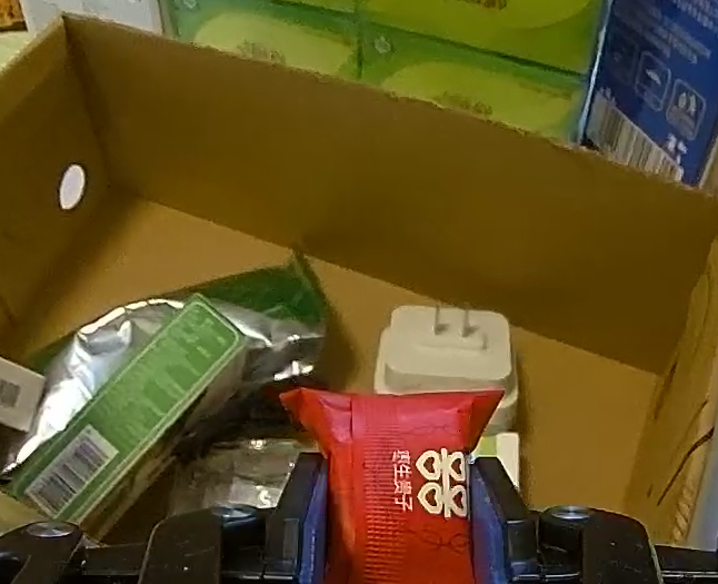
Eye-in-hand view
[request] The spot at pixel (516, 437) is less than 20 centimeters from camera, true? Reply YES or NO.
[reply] NO
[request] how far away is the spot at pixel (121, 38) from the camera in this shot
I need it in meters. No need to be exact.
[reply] 0.38 meters
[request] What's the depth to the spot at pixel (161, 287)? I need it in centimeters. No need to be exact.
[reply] 44 centimeters
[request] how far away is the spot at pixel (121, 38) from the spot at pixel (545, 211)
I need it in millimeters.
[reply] 215 millimeters
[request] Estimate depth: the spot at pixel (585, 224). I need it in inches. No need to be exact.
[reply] 14 inches
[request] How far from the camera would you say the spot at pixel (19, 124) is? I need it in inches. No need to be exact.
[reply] 15 inches
